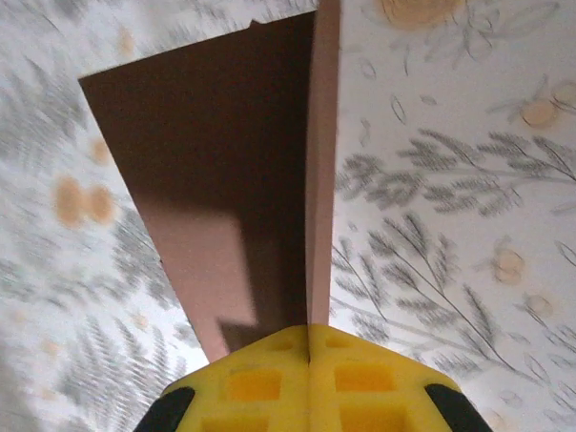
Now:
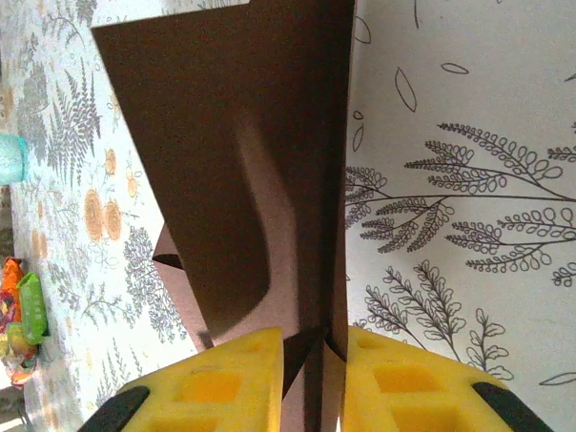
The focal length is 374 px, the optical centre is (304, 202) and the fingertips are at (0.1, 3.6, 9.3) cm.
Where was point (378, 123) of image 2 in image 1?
[380, 128]
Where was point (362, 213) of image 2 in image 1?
[369, 186]
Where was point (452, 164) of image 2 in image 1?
[426, 154]
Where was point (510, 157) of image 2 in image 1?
[459, 150]
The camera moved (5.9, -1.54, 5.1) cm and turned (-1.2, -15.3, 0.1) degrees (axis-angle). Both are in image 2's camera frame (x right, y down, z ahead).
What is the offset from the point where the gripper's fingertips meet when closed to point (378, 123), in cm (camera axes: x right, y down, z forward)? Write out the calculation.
In image 1: (380, 128)
Lens distortion: small
With the camera's turn undone = (380, 128) rotated by (1.2, 15.3, -0.1) degrees = (493, 112)
Disparity in x = 493 − 378 = 115 px
Pixels from centre = 493 − 304 = 189 px
Depth = (focal length × move right − pixels from centre × move ahead) / disparity = (374 × 5.9 − 189 × 5.1) / 115 = (2206.6 − 963.9) / 115 = 1242.7 / 115 = 10.8 cm
Right of the camera = (x − centre x) × depth / focal length = (378 − 304) × 10.8 / 374 = 2.1 cm
Down from the camera = (y − centre y) × depth / focal length = (123 − 202) × 10.8 / 374 = -2.3 cm
Offset = (right, down, depth) − fingertips = (2.1, -2.3, 10.8) − (0.1, 3.6, 9.3) = (2.0, -5.9, 1.5) cm
Between the fingers? no
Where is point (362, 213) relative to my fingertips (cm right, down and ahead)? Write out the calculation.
In image 1: (369, 186)
Lens distortion: small
With the camera's turn undone = (369, 186) rotated by (1.2, 15.3, -0.1) degrees = (480, 176)
Disparity in x = 480 − 362 = 118 px
Pixels from centre = 480 − 304 = 176 px
Depth = (focal length × move right − pixels from centre × move ahead) / disparity = (374 × 5.9 − 176 × 5.1) / 118 = (2206.6 − 897.6) / 118 = 1309 / 118 = 11.1 cm
Right of the camera = (x − centre x) × depth / focal length = (362 − 304) × 11.1 / 374 = 1.7 cm
Down from the camera = (y − centre y) × depth / focal length = (213 − 202) × 11.1 / 374 = 0.3 cm
Offset = (right, down, depth) − fingertips = (1.7, 0.3, 11.1) − (0.1, 3.6, 9.3) = (1.6, -3.3, 1.8) cm
Between the fingers? no
